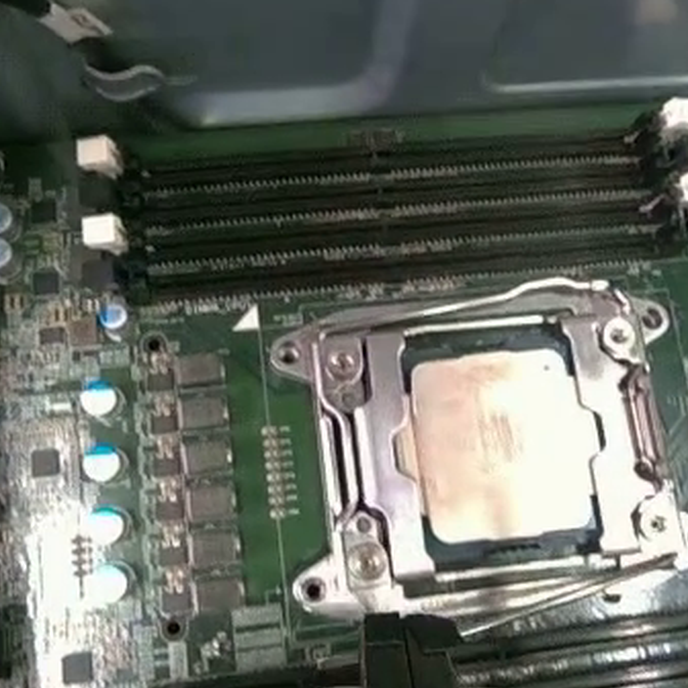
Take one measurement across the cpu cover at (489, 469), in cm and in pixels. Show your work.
Actual span ~ 7.7 cm
Opposite edges: (463, 299), (513, 619)
Apparent span = sqrt((513 - 463)**2 + (619 - 299)**2) = 324 px
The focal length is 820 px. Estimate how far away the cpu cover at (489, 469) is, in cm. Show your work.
Distance = focal length * actual span / apparent span = 820 * 7.7 / 324 = 19.5 cm
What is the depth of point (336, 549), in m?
0.186
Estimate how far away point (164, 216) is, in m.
0.201
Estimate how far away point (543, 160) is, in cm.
21.9
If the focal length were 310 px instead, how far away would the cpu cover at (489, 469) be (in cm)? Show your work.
Distance = focal length * actual span / apparent span = 310 * 7.7 / 324 = 7.4 cm
